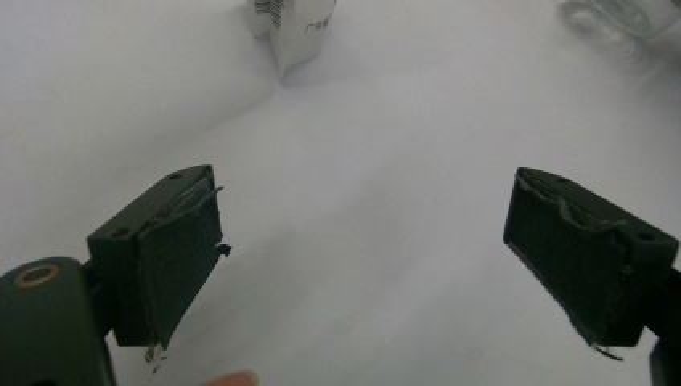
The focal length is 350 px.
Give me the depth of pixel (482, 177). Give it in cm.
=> 18.1 cm
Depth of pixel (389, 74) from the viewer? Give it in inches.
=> 8.0 in
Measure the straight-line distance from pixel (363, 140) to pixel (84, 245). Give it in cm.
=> 12.2 cm
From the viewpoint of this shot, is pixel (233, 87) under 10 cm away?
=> nope
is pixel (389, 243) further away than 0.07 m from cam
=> yep
